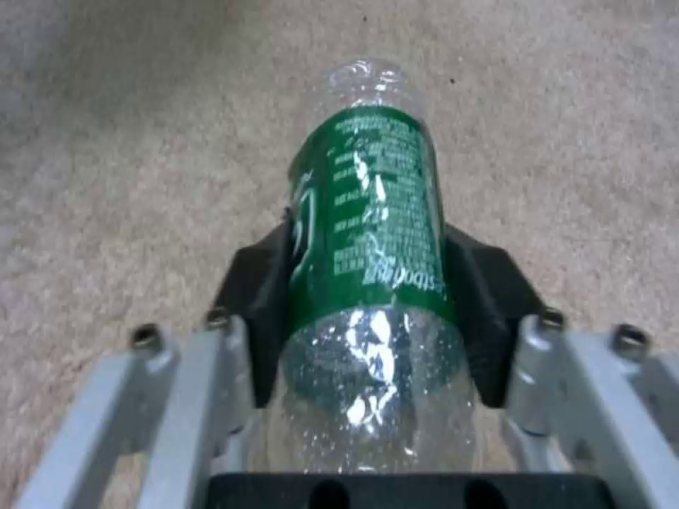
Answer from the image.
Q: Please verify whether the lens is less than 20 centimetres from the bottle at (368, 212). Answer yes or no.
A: Yes.
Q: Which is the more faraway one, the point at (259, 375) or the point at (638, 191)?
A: The point at (638, 191).
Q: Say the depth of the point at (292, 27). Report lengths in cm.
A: 23.7 centimetres.
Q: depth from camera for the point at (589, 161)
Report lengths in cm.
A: 19.3 centimetres.
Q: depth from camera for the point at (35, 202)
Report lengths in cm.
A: 16.9 centimetres.
